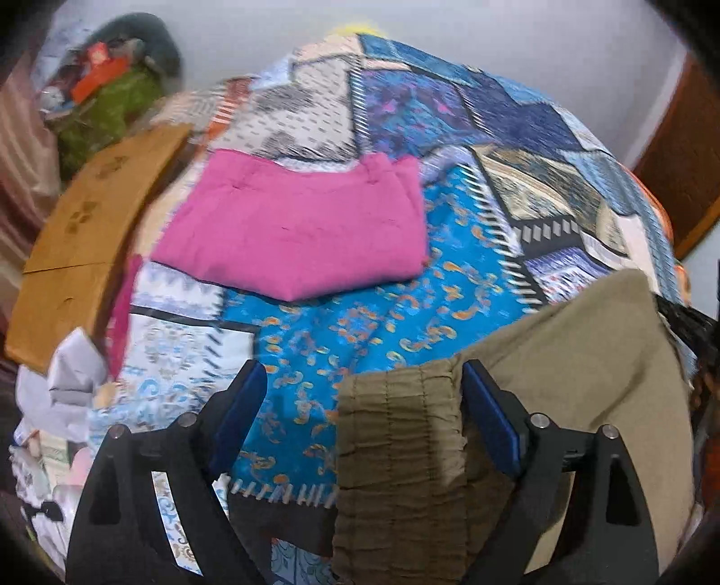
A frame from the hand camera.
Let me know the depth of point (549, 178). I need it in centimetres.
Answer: 21.3 cm
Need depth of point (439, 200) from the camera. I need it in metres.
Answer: 0.222 m
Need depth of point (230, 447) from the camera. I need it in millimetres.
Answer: 68 mm
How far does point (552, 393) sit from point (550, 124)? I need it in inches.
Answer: 19.6 in
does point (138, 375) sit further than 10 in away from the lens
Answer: nope
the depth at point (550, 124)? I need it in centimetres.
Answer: 34.5 cm
